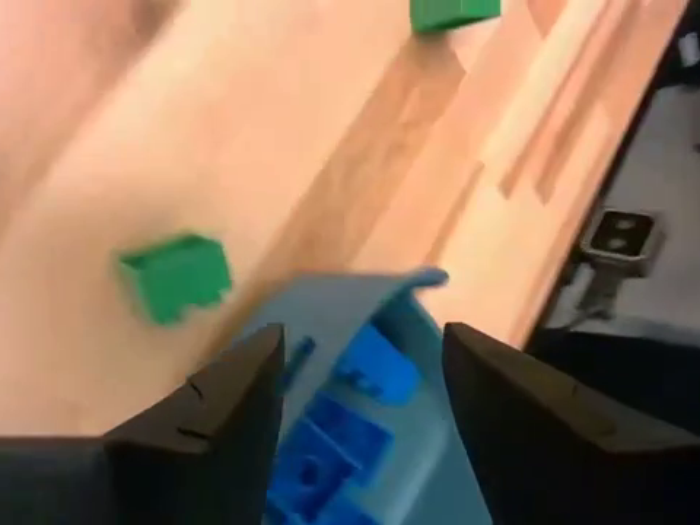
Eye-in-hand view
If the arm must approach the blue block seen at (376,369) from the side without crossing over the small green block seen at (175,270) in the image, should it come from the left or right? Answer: Right.
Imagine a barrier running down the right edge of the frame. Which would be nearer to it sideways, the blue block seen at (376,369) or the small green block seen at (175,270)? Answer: The blue block.
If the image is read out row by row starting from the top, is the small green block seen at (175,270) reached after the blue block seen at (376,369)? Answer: No.
